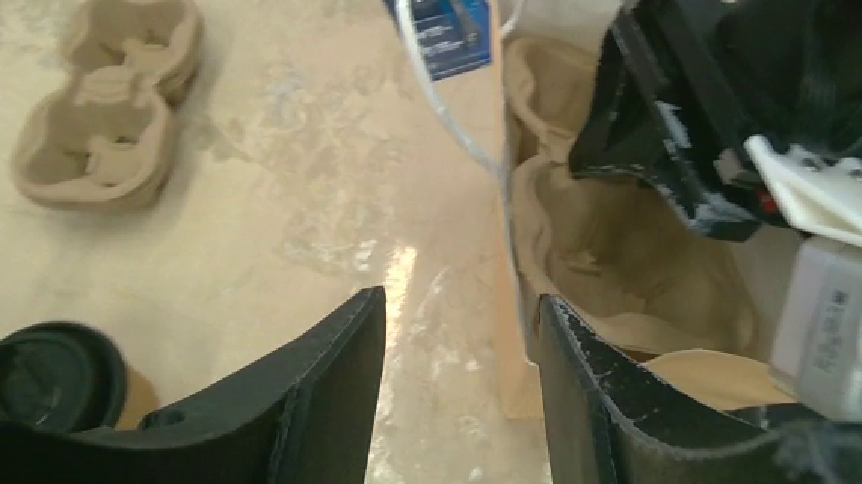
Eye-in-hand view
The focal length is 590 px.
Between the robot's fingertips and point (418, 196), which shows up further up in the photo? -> Point (418, 196) is further up in the photo.
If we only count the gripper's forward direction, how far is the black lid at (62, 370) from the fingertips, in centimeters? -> Roughly 7.0 cm ahead of the tips.
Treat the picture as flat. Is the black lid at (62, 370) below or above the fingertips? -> In the picture, the black lid at (62, 370) is below the fingertips.
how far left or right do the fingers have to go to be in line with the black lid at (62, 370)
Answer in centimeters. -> 23.2 cm left, more or less.
